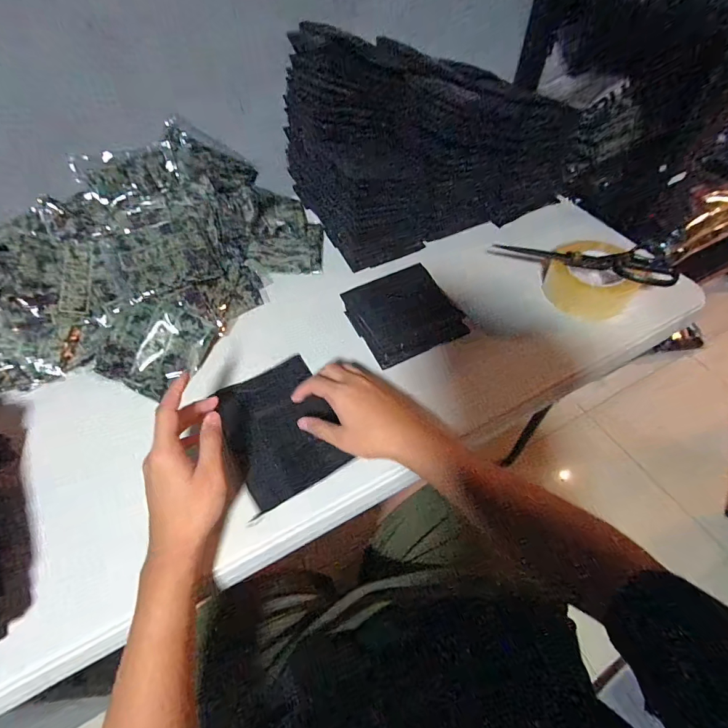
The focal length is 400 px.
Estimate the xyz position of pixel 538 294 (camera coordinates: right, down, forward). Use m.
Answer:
(0.276, -0.111, 0.628)

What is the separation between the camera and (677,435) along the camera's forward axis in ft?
4.36

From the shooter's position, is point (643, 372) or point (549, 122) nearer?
point (549, 122)

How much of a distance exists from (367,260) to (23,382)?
520mm

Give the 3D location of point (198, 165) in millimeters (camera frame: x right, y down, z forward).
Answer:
(-278, -333, 667)

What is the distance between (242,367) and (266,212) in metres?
0.32

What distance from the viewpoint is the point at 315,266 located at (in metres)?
0.67

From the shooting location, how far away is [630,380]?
1299 mm

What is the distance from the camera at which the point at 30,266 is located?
0.54 meters

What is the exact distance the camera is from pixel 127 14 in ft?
1.73

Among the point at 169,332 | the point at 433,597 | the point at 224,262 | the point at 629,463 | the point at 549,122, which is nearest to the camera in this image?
the point at 433,597

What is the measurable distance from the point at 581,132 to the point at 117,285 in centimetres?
95.2

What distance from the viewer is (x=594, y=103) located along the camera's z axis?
830mm

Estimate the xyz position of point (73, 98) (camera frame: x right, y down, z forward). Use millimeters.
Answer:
(-405, -370, 553)

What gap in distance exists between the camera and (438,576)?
19.15 inches

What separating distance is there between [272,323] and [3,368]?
347 millimetres

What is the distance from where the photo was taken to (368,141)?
0.63 metres

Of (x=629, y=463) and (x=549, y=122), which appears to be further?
(x=629, y=463)

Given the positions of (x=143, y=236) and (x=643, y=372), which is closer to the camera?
(x=143, y=236)

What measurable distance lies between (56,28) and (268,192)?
1.114ft

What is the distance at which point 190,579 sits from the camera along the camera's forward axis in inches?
13.76

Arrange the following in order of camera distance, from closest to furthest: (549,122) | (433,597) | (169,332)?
(433,597) → (169,332) → (549,122)

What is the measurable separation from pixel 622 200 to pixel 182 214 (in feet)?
2.73
